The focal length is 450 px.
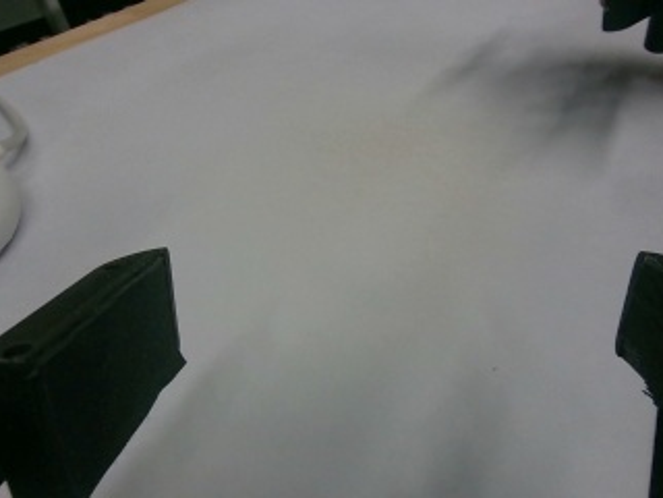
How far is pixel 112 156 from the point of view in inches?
11.90

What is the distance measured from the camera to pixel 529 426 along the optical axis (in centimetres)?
16.7

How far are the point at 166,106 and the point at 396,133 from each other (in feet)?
0.57

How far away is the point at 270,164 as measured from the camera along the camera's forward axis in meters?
0.29

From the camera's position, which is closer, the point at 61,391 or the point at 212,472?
the point at 61,391

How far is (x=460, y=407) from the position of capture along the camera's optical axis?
0.17 meters

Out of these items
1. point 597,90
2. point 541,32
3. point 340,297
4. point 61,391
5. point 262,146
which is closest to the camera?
point 61,391

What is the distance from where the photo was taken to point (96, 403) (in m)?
0.07

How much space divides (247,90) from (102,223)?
0.541ft

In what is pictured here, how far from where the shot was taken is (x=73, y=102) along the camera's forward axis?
35.4 centimetres

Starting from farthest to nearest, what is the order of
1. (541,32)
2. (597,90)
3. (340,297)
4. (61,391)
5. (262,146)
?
(541,32)
(597,90)
(262,146)
(340,297)
(61,391)

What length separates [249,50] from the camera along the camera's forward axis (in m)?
0.41

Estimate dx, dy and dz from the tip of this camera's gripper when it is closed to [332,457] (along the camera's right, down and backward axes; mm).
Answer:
(-15, 68, -50)

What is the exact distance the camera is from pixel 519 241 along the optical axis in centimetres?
23.3

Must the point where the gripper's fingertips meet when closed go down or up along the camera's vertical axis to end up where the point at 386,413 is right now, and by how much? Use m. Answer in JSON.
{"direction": "down", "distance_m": 0.056}

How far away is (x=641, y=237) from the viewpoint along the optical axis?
0.758ft

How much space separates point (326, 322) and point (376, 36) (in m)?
0.33

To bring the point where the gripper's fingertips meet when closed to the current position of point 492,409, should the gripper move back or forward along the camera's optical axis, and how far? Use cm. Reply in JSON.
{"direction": "forward", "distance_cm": 5.9}

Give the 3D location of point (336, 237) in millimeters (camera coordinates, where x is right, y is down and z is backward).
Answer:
(3, -6, -241)

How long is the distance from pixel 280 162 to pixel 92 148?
0.13 m

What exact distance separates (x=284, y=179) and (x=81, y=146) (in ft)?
0.48

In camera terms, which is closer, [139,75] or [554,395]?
[554,395]

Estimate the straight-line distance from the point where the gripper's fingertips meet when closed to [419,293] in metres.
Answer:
0.10

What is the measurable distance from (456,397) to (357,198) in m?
0.13

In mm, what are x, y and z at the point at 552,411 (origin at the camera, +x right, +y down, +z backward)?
(86, 63, -170)

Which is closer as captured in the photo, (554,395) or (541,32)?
(554,395)

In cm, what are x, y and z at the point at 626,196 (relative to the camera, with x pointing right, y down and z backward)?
(17.4, -3.1, -25.5)
